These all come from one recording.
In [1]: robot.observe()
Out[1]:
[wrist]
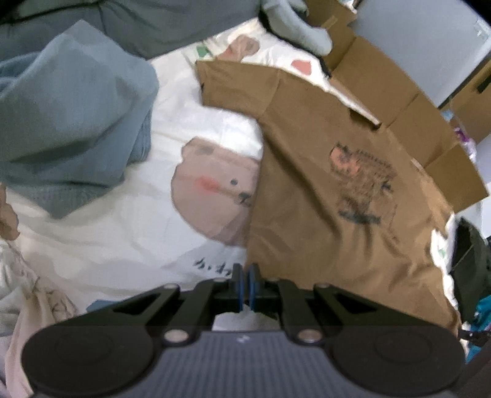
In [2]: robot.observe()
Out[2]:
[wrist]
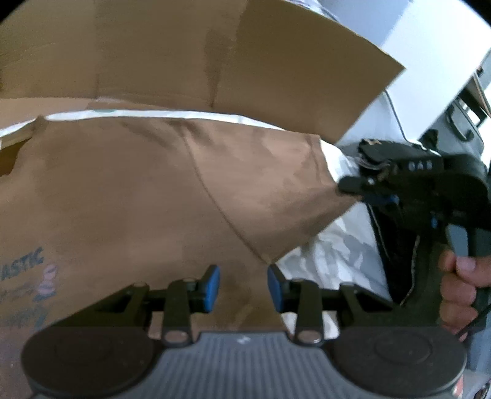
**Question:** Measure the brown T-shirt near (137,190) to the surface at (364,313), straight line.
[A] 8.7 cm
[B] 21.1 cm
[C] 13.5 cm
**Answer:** B

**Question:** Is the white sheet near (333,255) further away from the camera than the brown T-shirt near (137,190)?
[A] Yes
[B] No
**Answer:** A

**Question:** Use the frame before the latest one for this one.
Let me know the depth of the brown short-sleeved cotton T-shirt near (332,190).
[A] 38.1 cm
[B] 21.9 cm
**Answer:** A

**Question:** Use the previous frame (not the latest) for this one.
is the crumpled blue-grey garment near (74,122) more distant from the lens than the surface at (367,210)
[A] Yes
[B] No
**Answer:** B

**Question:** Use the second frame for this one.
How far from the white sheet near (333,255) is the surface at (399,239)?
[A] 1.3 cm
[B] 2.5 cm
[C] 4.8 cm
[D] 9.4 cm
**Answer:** D

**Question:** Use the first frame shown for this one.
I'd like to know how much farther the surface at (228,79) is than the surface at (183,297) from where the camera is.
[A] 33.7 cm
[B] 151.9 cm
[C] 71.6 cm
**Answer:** A

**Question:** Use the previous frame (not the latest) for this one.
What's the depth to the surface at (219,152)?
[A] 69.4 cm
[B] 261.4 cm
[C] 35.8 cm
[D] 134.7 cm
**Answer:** C

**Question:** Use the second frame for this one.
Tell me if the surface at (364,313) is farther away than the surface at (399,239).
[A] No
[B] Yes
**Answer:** A

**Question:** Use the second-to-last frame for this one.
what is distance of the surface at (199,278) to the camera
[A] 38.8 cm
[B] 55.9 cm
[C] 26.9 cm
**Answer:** C

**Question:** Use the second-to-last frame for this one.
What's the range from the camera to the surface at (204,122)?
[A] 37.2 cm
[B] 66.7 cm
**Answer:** A

